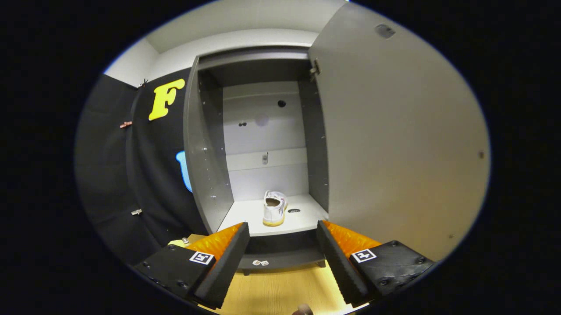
Q1. Depth of point (238, 176) from the viewer?
(1) 34 cm
(2) 60 cm
A1. (2)

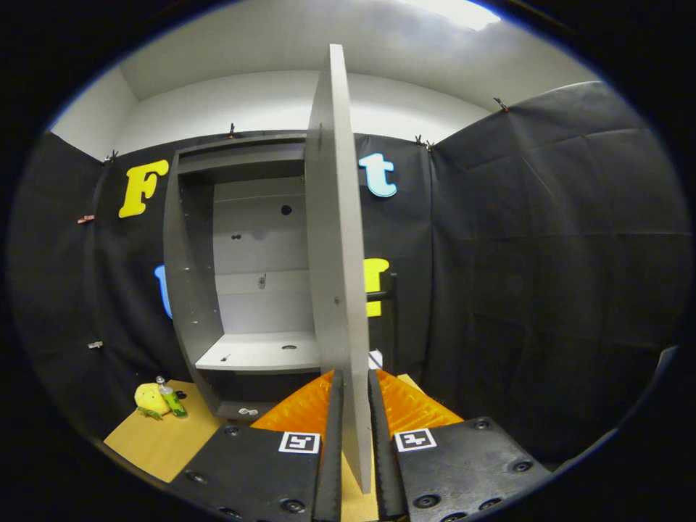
Q2. Depth of point (482, 263) from the viewer?
(1) 17 cm
(2) 85 cm
(3) 29 cm
(4) 49 cm
A2. (2)

